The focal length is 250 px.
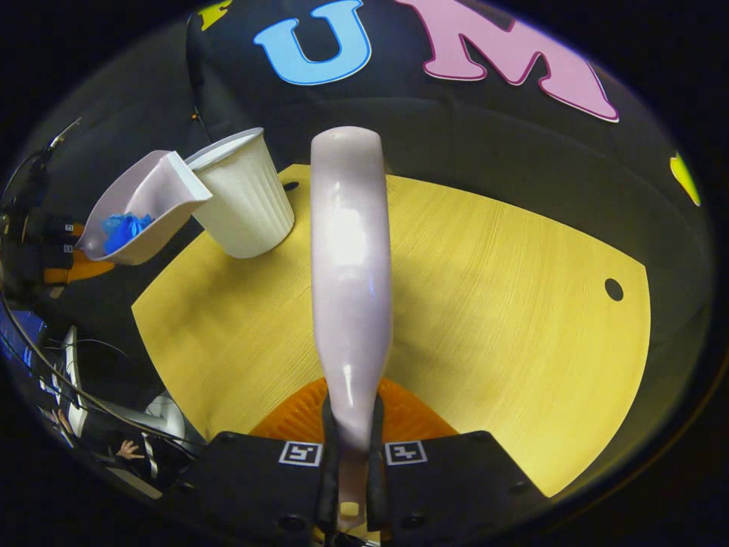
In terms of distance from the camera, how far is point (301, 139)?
510 millimetres

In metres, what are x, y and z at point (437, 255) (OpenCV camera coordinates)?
(0.109, -0.030, 0.351)

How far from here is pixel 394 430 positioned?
83 millimetres

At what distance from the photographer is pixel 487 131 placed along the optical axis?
289 millimetres

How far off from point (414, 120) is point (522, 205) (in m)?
0.27

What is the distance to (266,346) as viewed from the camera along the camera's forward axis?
30.6 cm

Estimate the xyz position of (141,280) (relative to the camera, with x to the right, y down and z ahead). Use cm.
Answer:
(-56.1, 1.6, 42.4)

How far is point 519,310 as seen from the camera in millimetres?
281

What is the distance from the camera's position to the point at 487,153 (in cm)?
32.8

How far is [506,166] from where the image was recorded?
0.33 m

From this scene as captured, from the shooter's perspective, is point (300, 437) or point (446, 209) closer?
point (300, 437)

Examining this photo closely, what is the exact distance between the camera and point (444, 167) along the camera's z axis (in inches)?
16.29

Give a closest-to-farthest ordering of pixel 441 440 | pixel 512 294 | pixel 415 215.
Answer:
1. pixel 441 440
2. pixel 512 294
3. pixel 415 215

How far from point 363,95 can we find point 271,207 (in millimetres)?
299

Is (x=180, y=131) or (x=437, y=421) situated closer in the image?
(x=437, y=421)

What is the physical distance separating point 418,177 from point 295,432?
522 mm

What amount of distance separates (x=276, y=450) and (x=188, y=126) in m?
0.76

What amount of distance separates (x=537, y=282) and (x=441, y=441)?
334mm

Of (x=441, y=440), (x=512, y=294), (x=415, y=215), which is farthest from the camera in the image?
(x=415, y=215)

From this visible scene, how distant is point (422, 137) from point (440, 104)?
0.09 meters

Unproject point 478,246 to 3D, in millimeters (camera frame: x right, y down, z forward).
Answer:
(179, -48, 351)

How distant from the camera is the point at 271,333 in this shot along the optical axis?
1.037ft
